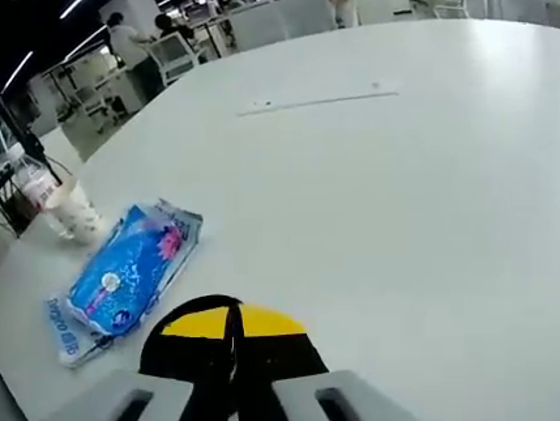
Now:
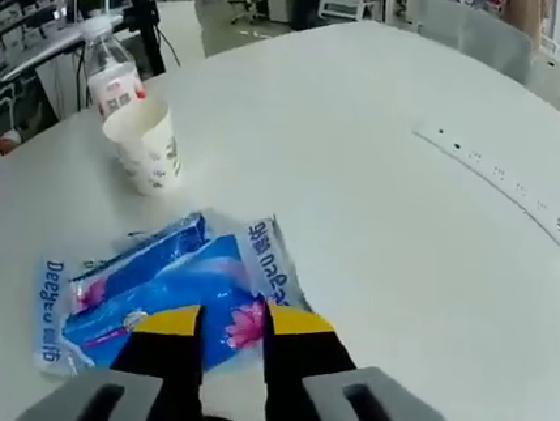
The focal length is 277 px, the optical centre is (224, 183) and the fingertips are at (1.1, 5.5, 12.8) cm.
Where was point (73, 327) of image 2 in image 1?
[74, 299]
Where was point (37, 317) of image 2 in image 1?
[52, 330]
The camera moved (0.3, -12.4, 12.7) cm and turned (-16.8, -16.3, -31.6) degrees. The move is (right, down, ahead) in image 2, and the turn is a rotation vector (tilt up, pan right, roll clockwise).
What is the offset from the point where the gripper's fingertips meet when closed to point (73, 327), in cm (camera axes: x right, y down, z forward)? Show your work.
In image 1: (74, 299)
Lens distortion: too large to triangulate
Depth by eye ~ 14.0 cm
Right of the camera ~ -9.7 cm
Down from the camera ~ 9.3 cm
Offset = (right, down, depth) - fingertips = (-9.7, 9.3, 14.0) - (1.1, 5.5, 12.8) = (-10.8, 3.8, 1.2) cm
Between the fingers? no
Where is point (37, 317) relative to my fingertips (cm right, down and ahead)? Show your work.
In image 1: (52, 330)
Lens distortion: too large to triangulate
Depth by eye ~ 16.3 cm
Right of the camera ~ -14.9 cm
Down from the camera ~ 10.7 cm
Offset = (right, down, depth) - fingertips = (-14.9, 10.7, 16.3) - (1.1, 5.5, 12.8) = (-16.0, 5.2, 3.5) cm
Between the fingers? no
